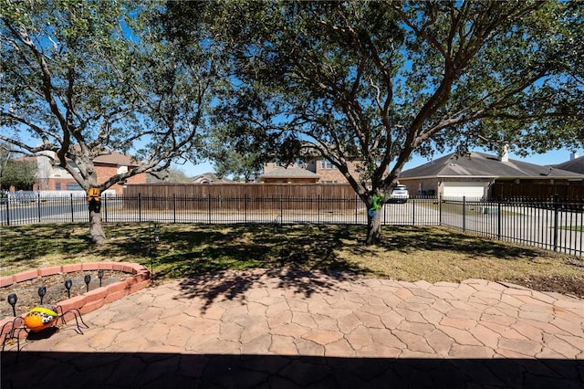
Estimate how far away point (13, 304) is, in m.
3.381
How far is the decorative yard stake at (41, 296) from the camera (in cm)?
360.9
